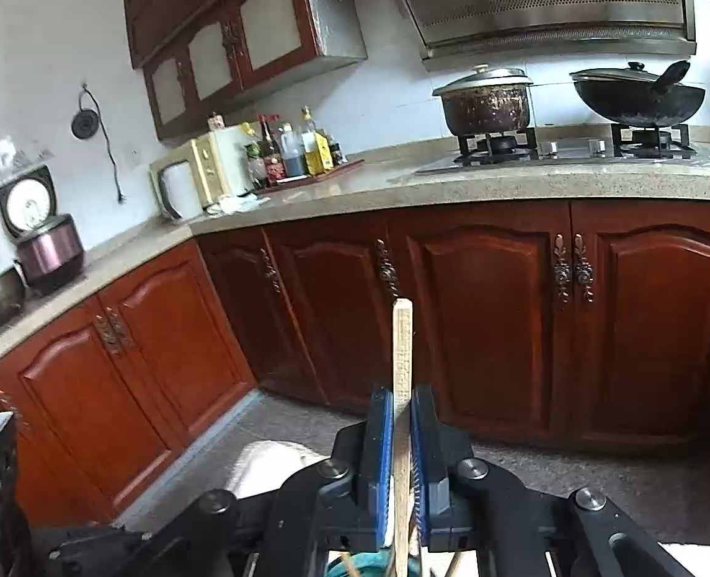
Q: From the camera, how far is pixel [367, 439] (cm)? Just the number.
A: 9.3
Q: hey which is further back, pixel [479, 395] or pixel [539, 257]
A: pixel [479, 395]
Q: If I'm looking through this camera, how far away is pixel [420, 570] (cm)? Just the number.
A: 21.3
